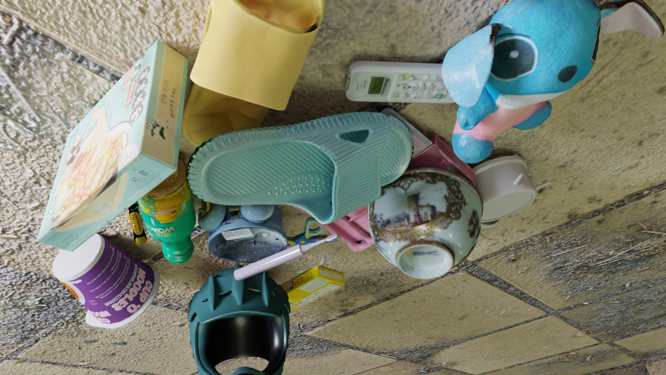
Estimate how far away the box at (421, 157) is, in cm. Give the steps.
Opposite edges: (422, 133), (352, 251)
Physical span across the line of sight ≈ 19.3 cm
Span in the image = √((422 − 352)² + (251 − 133)²) = 137 px
Focal length ≈ 480 px
Depth = focal length × physical span ÷ span in the image = 480 × 19.3 ÷ 137 = 67.6 cm
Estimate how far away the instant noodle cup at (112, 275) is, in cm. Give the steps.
Opposite edges: (83, 242), (135, 318)
Physical span across the line of sight ≈ 14.4 cm
Span in the image = √((135 − 83)² + (318 − 242)²) = 92 px
Depth = focal length × physical span ÷ span in the image = 480 × 14.4 ÷ 92 = 75.1 cm
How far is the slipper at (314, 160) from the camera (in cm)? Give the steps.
Opposite edges: (190, 190), (413, 151)
Physical span across the line of sight ≈ 24.6 cm
Span in the image = √((413 − 190)² + (190 − 151)²) = 226 px
Depth = focal length × physical span ÷ span in the image = 480 × 24.6 ÷ 226 = 52.2 cm
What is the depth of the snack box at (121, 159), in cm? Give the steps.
Opposite edges: (186, 79), (37, 240)
Physical span across the line of sight ≈ 22.1 cm
Span in the image = √((186 − 37)² + (240 − 79)²) = 219 px
Depth = focal length × physical span ÷ span in the image = 480 × 22.1 ÷ 219 = 48.4 cm
